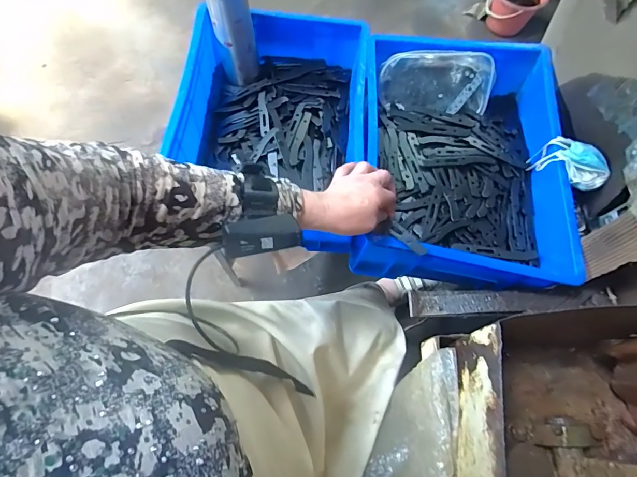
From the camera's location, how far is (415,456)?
484 mm

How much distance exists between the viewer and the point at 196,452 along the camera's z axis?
0.575 feet

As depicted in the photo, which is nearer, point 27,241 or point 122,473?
point 122,473

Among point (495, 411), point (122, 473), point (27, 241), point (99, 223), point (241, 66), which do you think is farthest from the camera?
point (241, 66)

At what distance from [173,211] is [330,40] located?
1.808ft

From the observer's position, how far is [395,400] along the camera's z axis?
582 millimetres

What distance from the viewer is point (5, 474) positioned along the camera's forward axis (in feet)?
0.417

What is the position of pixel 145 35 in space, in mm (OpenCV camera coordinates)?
(-762, -894, 1709)

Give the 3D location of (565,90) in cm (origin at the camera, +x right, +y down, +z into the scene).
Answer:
(38.7, -23.2, 60.8)

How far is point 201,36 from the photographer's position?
25.87 inches

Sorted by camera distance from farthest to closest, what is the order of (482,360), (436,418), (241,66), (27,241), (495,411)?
(241,66), (436,418), (482,360), (495,411), (27,241)

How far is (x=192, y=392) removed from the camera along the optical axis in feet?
0.636

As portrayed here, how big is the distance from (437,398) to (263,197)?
0.330 metres

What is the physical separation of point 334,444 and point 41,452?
0.494 metres

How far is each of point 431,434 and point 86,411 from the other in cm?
42.6

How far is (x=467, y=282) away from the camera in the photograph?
60.8cm

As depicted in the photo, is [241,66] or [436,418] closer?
[436,418]

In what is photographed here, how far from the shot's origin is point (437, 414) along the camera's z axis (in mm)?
475

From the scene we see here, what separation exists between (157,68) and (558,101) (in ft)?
5.249

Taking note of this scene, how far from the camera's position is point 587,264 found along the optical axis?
518 millimetres

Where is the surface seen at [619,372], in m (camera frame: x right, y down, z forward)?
(0.413, 0.184, 0.531)

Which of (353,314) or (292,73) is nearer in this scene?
(353,314)

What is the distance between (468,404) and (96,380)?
418mm
